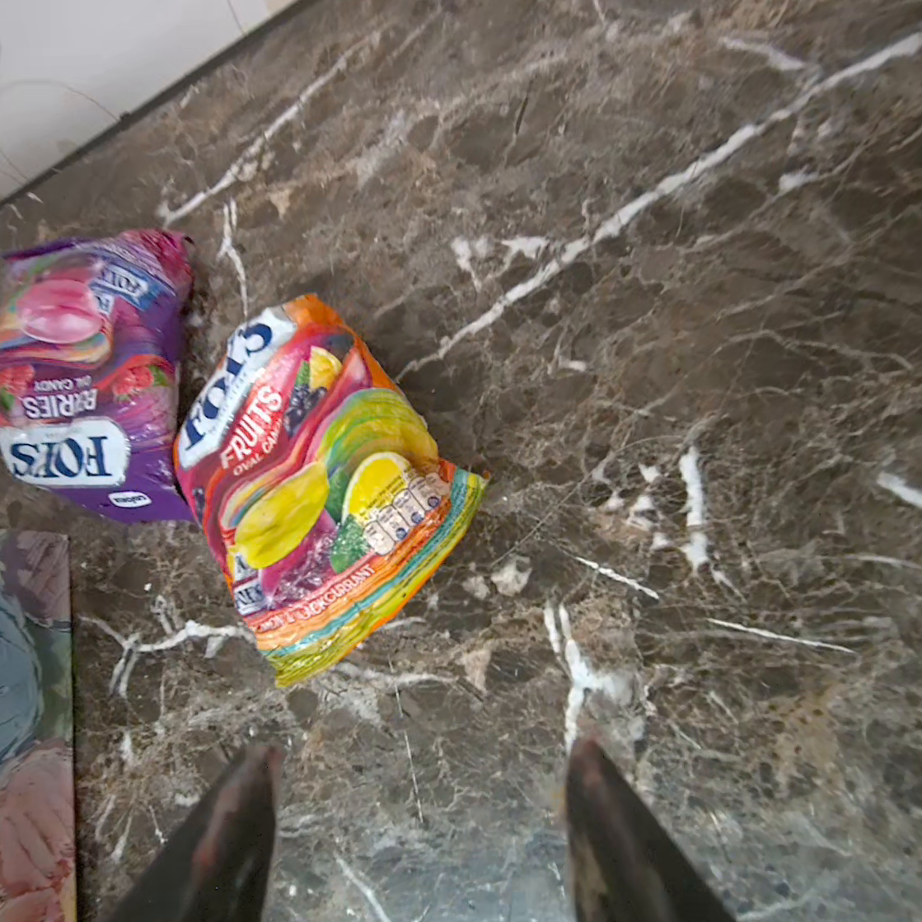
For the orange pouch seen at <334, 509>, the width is 13 cm.
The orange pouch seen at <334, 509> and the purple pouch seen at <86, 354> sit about 18 cm from each other.
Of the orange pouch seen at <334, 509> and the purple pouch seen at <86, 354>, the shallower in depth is the orange pouch.
